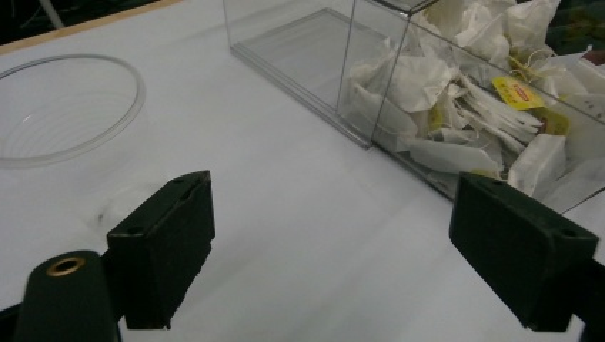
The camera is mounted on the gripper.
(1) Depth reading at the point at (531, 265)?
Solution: 6.7 cm
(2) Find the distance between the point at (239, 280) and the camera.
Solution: 18.5 cm
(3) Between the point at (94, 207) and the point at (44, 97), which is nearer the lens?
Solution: the point at (44, 97)
